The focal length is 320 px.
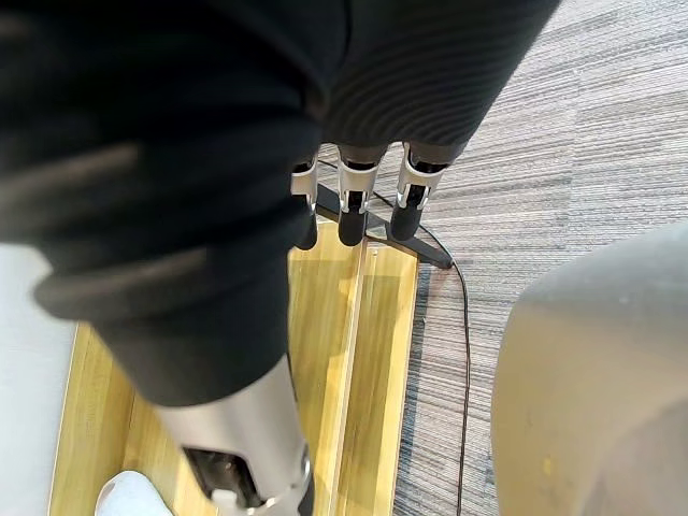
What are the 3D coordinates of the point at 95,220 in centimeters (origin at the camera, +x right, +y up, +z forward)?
(-3.1, 0.7, 4.1)

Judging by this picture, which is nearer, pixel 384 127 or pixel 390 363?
pixel 384 127

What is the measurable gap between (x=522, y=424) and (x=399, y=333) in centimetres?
41.6

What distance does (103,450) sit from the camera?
401mm

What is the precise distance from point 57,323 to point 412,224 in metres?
0.451

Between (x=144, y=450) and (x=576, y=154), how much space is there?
2.398ft

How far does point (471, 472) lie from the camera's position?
1.743ft

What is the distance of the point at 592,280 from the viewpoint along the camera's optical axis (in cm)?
12.9

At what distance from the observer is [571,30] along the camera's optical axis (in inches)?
20.22

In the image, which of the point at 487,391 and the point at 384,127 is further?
the point at 487,391

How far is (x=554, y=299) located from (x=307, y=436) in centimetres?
37.0

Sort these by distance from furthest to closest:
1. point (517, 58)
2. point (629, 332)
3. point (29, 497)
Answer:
1. point (29, 497)
2. point (629, 332)
3. point (517, 58)

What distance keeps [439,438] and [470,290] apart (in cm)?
26.8

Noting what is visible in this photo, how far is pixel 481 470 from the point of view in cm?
52.2

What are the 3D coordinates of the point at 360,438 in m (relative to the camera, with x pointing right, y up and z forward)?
(0.042, -0.284, 0.552)

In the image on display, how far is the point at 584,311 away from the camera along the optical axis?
0.126m

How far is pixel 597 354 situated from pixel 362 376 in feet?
1.529

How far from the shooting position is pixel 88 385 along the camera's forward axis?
0.389 metres

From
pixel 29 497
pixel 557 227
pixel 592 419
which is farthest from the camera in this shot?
pixel 557 227

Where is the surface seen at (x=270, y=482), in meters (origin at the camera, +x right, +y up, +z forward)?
(-0.013, -0.042, 0.065)

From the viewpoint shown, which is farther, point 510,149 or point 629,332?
point 510,149

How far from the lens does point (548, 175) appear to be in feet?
1.681

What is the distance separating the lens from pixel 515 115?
0.555 meters
